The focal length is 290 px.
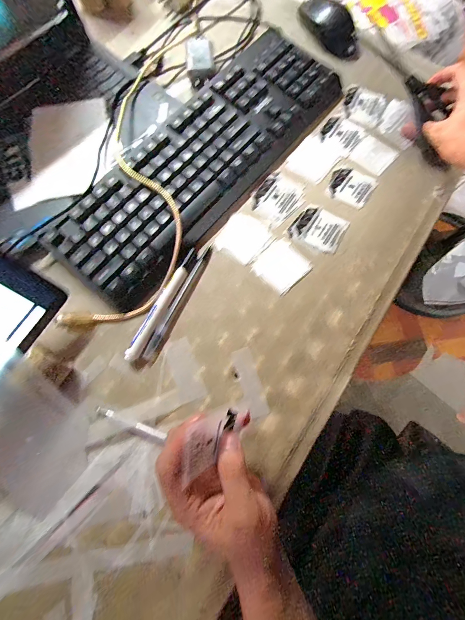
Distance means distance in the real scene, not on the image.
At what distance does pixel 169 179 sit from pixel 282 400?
287 mm

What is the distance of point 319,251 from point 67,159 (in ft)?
1.158

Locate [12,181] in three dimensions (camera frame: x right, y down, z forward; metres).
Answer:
(-0.284, -0.167, 0.378)

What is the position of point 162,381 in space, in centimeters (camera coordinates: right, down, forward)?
(-7.5, 7.7, 31.3)

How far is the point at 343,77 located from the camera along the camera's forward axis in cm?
42.9

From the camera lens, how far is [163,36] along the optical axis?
0.460m

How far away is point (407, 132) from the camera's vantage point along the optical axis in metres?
0.396

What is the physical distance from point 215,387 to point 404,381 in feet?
3.255

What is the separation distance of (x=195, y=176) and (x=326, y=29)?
0.340 m

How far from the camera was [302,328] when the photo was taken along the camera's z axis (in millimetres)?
324

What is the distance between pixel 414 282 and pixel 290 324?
39.16 inches

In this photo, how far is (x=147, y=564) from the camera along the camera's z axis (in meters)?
0.265

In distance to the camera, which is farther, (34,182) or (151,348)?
(34,182)

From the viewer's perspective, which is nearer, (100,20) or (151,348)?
(151,348)

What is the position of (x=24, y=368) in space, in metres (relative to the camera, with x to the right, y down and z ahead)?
(-0.192, 0.054, 0.269)

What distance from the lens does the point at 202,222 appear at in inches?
13.82

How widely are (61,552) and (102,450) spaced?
0.288ft

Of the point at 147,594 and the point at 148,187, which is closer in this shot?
the point at 147,594

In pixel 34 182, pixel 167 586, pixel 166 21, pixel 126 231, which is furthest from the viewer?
pixel 166 21

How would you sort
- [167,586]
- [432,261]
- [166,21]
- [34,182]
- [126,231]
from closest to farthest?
1. [167,586]
2. [126,231]
3. [34,182]
4. [166,21]
5. [432,261]

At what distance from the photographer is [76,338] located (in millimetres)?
320

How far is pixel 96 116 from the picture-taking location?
0.404 meters

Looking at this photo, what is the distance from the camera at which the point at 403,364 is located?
106.7 centimetres
